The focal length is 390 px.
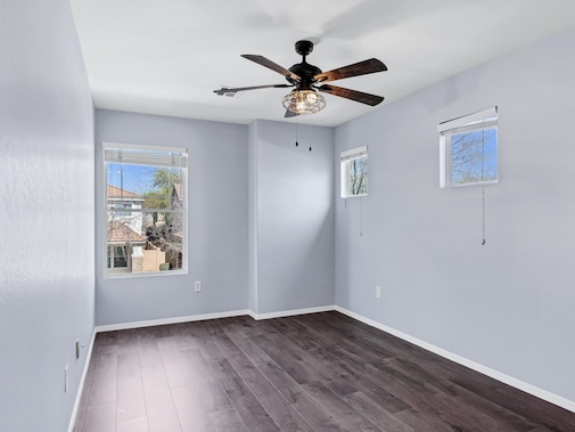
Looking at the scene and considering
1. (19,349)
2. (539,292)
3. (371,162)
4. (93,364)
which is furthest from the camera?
(371,162)

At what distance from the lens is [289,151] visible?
17.5 feet

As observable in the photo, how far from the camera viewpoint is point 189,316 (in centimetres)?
512

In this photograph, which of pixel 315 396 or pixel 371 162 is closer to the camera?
pixel 315 396

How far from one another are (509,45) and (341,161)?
2.77m

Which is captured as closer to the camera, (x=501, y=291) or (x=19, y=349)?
(x=19, y=349)

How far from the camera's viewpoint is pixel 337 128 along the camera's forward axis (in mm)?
5529

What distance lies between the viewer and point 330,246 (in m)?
5.55

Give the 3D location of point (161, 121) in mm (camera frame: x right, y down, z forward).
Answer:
(-1549, -1163, 5033)

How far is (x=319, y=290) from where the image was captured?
5.47 metres

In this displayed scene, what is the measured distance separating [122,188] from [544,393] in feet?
15.5

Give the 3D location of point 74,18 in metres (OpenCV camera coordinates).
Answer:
(-1.36, -1.26, 2.67)

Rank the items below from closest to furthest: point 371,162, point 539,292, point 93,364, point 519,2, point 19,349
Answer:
point 19,349 < point 519,2 < point 539,292 < point 93,364 < point 371,162

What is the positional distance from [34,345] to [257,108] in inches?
144

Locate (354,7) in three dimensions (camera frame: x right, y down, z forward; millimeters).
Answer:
(420, -1290, 2455)

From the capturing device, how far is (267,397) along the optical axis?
2917 millimetres

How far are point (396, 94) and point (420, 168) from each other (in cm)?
82

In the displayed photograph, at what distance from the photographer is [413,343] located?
398cm

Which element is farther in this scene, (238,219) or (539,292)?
(238,219)

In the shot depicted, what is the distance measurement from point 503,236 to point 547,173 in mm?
582

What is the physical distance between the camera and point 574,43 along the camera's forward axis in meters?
2.59

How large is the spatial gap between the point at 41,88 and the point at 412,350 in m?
3.59

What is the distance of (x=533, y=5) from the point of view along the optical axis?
2.35 metres
